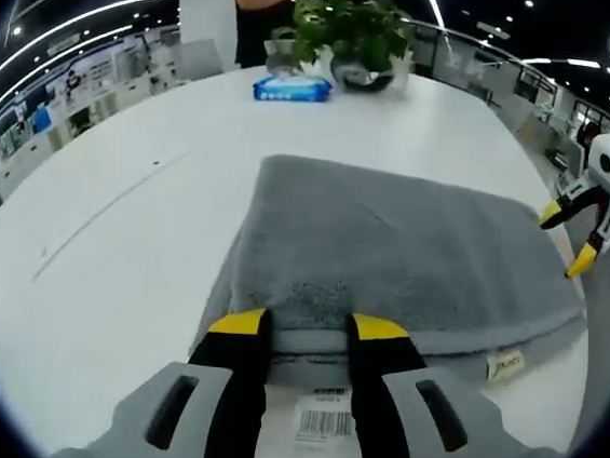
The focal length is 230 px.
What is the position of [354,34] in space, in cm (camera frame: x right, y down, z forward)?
(11.7, -44.9, 37.8)

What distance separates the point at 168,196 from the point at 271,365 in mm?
184

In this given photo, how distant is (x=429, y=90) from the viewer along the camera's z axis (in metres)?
0.790

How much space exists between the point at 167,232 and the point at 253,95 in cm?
44.0

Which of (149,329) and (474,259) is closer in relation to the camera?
(149,329)

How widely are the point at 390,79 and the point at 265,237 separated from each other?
58.4cm

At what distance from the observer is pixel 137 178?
8.70 inches

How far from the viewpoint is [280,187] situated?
0.174 metres

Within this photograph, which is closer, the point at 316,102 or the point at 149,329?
the point at 149,329

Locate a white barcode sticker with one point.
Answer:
[325, 422]

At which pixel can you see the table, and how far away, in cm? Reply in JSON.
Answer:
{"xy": [111, 251], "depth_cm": 14.6}

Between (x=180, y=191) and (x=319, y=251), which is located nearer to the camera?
(x=319, y=251)

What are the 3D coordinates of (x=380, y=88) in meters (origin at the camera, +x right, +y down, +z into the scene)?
(0.207, -0.382, 0.515)

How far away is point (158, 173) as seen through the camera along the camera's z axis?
0.227m

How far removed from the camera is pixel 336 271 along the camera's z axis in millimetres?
132

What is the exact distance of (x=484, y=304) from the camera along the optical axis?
0.115m

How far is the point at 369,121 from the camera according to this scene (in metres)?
0.357

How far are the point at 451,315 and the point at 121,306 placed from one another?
21.8 cm

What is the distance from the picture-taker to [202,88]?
0.585 metres
